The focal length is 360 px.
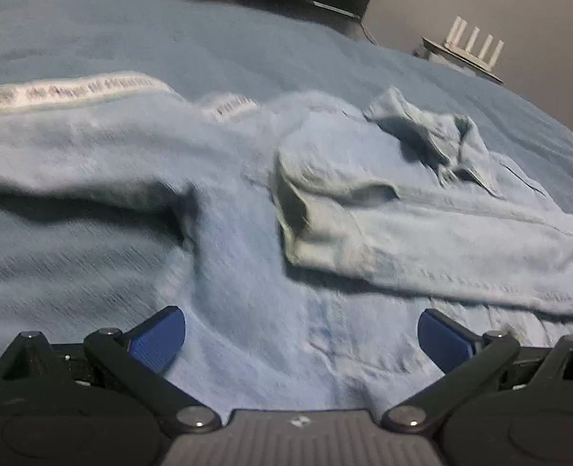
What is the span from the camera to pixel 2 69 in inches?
12.77

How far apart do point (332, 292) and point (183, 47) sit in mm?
467

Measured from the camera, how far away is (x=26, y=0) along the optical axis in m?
0.619

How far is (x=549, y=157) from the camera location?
0.612 meters

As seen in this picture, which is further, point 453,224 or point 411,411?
point 453,224

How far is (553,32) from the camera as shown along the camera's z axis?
145.5cm

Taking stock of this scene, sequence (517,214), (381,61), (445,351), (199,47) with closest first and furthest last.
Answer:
(445,351) → (517,214) → (199,47) → (381,61)

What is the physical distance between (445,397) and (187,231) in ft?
0.606

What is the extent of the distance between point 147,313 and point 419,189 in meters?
0.281

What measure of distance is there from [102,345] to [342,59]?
71.1cm

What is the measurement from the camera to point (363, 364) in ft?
0.639

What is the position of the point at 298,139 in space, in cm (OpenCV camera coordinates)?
(1.1, -9.4, 36.2)

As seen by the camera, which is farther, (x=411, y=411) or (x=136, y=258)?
(x=136, y=258)

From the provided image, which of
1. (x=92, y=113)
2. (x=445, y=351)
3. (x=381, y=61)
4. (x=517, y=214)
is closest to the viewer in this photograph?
(x=445, y=351)

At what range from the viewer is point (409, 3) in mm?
1544

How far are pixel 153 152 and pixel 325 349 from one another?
0.183 m

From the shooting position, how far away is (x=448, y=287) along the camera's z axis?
0.264 meters

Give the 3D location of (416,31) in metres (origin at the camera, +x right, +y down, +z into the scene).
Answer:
(0.681, -1.063, 1.627)

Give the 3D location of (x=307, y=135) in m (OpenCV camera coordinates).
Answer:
(0.022, -0.103, 0.376)

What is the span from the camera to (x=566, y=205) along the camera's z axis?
18.56 inches

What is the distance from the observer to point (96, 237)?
0.662ft

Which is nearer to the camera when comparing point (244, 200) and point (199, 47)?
point (244, 200)

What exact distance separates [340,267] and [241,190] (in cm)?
8.7
